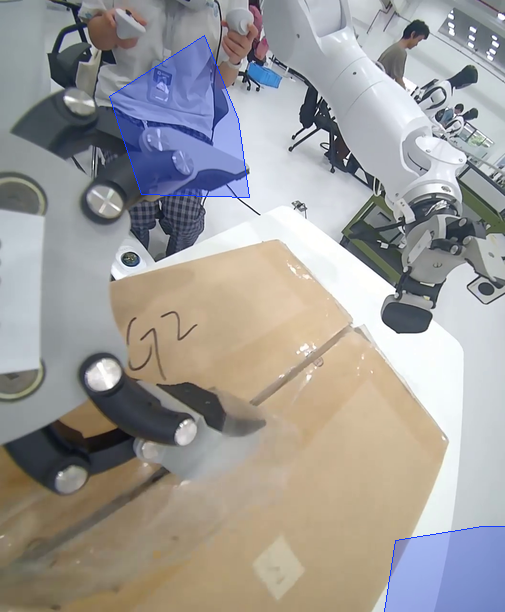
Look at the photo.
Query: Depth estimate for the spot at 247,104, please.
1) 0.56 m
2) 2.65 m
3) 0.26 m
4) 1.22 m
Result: 2
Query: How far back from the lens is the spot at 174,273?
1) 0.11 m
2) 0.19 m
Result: 2
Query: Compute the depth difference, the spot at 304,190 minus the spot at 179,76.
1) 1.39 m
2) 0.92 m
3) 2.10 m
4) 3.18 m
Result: 1
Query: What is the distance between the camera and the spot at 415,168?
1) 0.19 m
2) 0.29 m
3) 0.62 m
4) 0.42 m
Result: 2
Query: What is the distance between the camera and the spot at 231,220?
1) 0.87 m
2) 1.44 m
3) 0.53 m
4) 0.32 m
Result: 2
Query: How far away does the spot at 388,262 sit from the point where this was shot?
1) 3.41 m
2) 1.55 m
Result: 2
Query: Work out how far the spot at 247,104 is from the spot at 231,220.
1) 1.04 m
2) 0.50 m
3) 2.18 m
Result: 3
